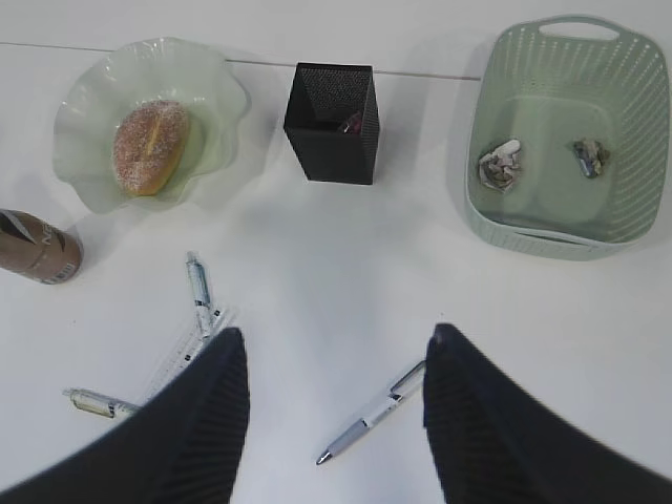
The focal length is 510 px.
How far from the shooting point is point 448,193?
0.53 meters

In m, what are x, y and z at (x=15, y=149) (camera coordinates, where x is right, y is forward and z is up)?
(-0.401, 0.646, 0.103)

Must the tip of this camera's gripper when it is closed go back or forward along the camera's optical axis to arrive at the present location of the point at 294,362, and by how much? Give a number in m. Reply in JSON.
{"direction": "forward", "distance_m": 0.375}

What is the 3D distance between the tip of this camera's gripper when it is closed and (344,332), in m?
0.38

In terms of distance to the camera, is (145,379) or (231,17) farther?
(231,17)

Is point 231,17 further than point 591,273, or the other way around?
point 231,17

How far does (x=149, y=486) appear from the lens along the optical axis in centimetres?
6.3

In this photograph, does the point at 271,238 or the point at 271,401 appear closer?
the point at 271,401

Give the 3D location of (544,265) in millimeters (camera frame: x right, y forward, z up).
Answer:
(195, 488, -31)

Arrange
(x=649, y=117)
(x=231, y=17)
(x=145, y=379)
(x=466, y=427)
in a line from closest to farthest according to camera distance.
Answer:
(x=466, y=427) → (x=649, y=117) → (x=145, y=379) → (x=231, y=17)

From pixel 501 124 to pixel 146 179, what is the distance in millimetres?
379

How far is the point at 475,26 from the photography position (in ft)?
1.95

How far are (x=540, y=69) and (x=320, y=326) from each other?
0.34 m

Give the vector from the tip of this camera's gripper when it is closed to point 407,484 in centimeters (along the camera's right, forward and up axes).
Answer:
(6.1, 32.3, -19.1)

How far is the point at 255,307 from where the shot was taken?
0.52 metres

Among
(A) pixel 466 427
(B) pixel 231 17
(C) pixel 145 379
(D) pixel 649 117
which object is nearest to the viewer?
(A) pixel 466 427

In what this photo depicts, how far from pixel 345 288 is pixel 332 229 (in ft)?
0.21

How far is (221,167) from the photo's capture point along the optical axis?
577 millimetres

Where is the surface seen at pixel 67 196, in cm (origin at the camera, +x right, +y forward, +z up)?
(-31.7, 60.8, 4.1)

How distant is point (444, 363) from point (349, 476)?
1.315ft

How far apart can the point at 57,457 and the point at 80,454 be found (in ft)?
1.74

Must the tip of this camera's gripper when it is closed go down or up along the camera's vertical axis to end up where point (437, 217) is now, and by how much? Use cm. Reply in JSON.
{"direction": "up", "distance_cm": 4.0}

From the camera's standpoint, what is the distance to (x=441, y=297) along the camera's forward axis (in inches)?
19.47

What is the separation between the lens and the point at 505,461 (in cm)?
7.1

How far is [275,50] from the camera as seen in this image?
24.88 inches

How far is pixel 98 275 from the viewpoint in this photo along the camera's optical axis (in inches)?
22.25

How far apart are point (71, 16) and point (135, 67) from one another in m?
0.19
